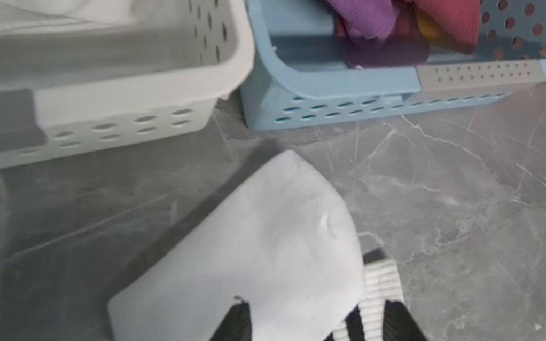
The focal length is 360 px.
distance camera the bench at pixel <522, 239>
Approx. 0.237 metres.
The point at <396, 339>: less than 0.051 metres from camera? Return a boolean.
False
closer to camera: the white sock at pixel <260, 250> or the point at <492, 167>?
The white sock at pixel <260, 250>.
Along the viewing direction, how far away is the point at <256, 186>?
Approx. 0.191 metres.
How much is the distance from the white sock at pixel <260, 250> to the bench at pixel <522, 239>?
Approx. 0.187 metres.
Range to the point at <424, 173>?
Approx. 0.228 metres.
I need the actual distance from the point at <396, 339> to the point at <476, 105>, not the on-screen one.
Approx. 0.227 metres.
